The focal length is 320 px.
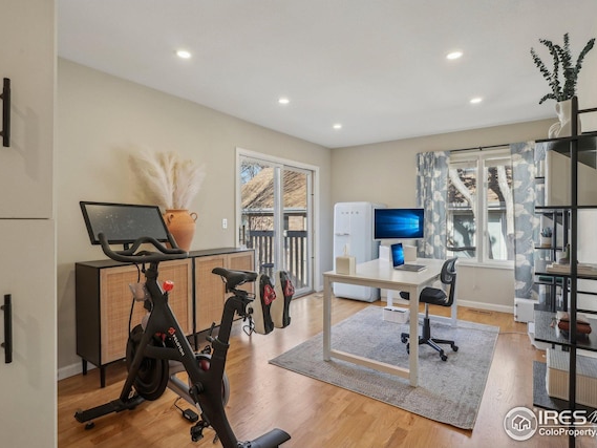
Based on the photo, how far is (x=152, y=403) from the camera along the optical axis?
7.36ft

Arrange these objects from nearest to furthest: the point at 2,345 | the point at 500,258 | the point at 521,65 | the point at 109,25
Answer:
the point at 2,345
the point at 109,25
the point at 521,65
the point at 500,258

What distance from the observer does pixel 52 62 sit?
46.6 inches

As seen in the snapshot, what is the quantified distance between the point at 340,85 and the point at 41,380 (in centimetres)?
306

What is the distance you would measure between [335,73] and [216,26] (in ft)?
3.72

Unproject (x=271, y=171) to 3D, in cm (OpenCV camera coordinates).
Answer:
(-41, -78, 480)

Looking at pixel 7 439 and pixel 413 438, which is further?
pixel 413 438

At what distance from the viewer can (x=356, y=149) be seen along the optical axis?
18.8 ft

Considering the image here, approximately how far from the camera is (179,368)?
83.2 inches

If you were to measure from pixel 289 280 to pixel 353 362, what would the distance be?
1.38 metres

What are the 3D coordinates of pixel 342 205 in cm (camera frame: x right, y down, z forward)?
(71, -31, 527)

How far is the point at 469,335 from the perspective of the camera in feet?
11.6

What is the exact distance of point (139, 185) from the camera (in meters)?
3.08

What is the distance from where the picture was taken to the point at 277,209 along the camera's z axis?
193 inches

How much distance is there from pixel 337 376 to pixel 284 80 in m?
2.64

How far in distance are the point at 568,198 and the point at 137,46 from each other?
2.92m

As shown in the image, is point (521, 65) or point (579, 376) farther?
point (521, 65)

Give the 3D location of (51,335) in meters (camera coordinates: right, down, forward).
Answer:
(-0.91, 0.41, 1.19)

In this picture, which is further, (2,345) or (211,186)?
(211,186)

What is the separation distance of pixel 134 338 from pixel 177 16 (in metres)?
2.10

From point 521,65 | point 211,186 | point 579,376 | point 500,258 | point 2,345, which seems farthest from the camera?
point 500,258

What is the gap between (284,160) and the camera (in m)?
4.88

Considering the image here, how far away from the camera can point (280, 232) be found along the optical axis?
4.92 m
